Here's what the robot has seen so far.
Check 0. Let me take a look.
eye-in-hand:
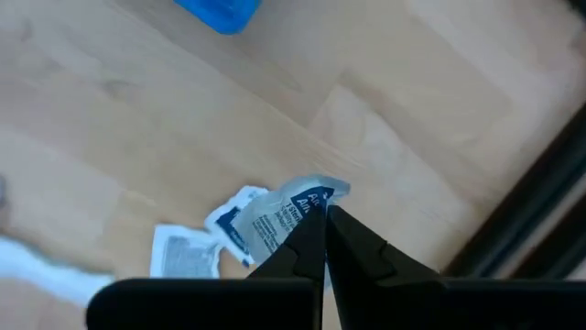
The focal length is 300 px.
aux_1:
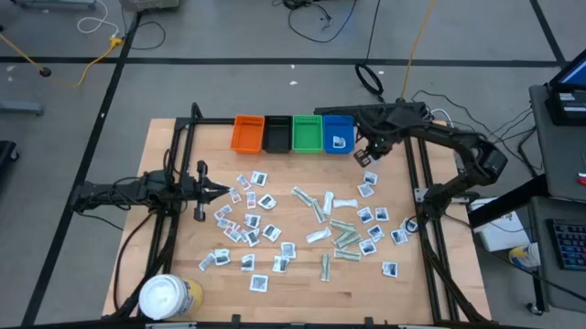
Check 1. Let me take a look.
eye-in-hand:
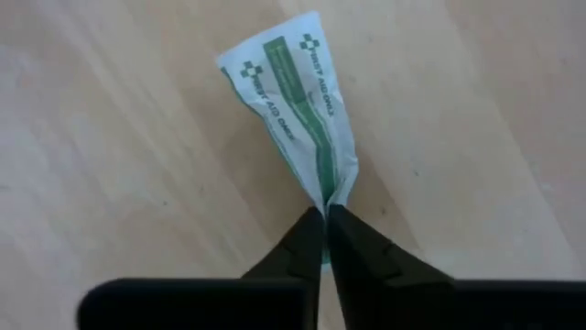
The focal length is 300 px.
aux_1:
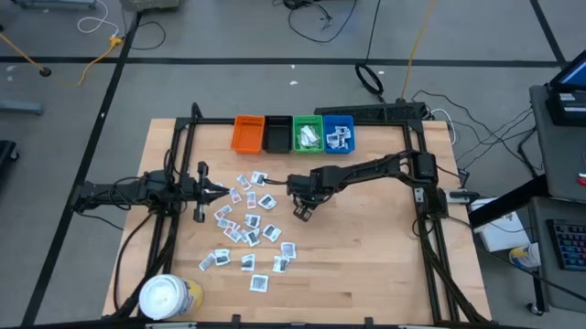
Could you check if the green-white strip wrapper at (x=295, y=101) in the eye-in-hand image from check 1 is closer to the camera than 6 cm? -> No
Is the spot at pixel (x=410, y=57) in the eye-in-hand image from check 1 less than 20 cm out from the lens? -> Yes
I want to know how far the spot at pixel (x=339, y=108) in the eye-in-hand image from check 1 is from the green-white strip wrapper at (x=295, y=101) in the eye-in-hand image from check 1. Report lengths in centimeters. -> 1.4 cm
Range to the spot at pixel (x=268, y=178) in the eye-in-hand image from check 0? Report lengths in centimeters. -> 19.6 cm
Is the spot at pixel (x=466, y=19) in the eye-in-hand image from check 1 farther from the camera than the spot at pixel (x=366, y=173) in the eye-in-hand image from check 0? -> No
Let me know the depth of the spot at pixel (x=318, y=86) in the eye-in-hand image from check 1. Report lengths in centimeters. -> 9.5 cm
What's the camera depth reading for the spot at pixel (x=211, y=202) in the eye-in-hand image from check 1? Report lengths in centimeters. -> 10.5 cm
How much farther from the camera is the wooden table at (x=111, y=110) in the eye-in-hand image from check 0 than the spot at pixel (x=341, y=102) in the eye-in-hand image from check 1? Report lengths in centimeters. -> 7.8 cm
